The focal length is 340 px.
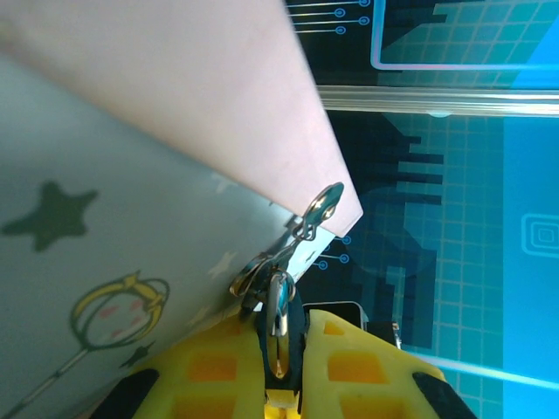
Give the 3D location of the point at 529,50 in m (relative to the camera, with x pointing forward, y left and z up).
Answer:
(0.554, -0.412, 0.262)

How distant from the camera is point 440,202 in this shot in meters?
0.66

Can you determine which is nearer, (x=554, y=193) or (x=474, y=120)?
(x=554, y=193)

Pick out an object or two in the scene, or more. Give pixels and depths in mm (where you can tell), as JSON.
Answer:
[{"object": "padlock", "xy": [279, 307], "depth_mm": 73}, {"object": "latch ring", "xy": [320, 205]}]

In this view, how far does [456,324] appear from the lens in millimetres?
588

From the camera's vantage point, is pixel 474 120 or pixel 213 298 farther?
pixel 474 120

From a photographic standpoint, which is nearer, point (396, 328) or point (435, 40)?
point (396, 328)

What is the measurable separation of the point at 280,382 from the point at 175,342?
0.080 ft

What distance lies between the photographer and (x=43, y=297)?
0.04 meters

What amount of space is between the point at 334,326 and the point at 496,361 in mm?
633

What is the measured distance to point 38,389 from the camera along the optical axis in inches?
1.92

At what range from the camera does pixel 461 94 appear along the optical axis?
0.67 metres

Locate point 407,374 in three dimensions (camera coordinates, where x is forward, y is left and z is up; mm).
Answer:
(61, -23, -30)

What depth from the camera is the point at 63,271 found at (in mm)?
40

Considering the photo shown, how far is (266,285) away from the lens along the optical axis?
3.20 inches

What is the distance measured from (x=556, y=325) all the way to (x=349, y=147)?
480 millimetres

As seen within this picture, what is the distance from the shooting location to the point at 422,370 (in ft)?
0.20

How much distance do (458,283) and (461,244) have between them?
71 mm
